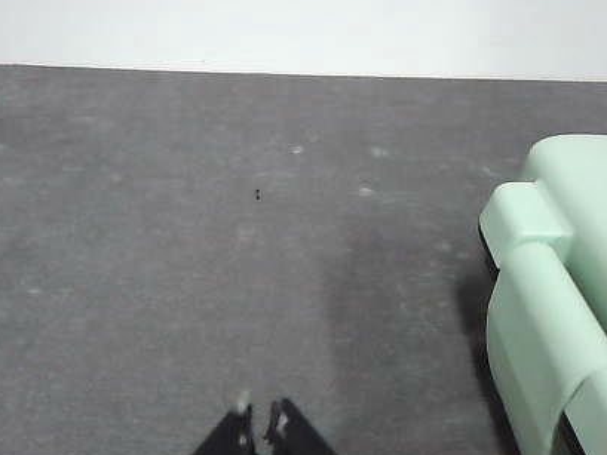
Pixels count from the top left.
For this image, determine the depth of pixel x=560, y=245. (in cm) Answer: 27.1 centimetres
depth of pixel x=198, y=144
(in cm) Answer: 53.4 centimetres
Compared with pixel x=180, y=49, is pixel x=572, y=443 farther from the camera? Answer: no
